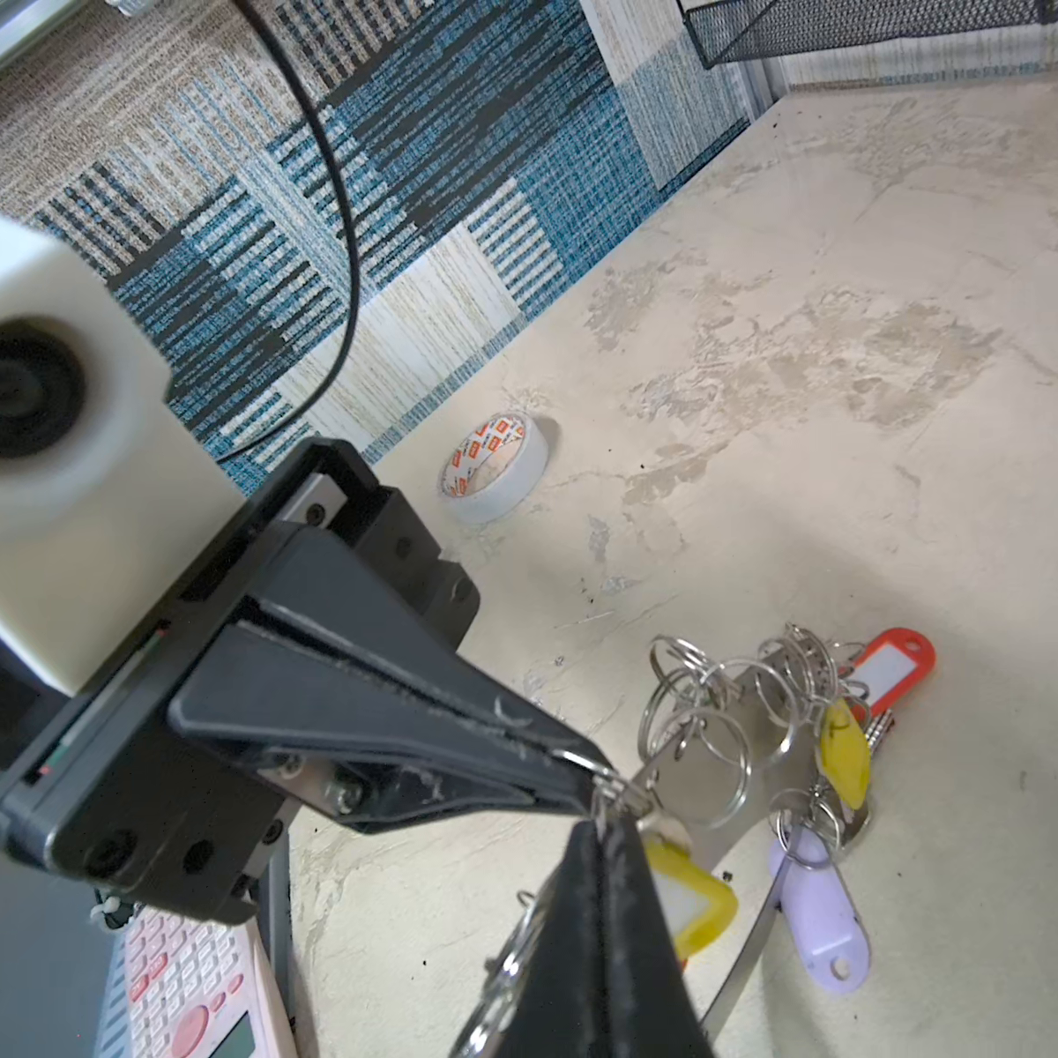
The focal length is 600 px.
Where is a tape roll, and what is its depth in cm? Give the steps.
Location: (497, 465)
Edges: (450, 512), (536, 426)
Size in the image = sqrt((536 - 450)**2 + (512 - 426)**2) = 122 px
Physical size ~ 8.9 cm
Distance from the camera = focal length * physical size / size in the image = 600 * 8.9 / 122 = 43.8 cm
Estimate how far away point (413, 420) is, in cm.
68.8
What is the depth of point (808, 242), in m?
0.453
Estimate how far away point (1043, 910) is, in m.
0.179
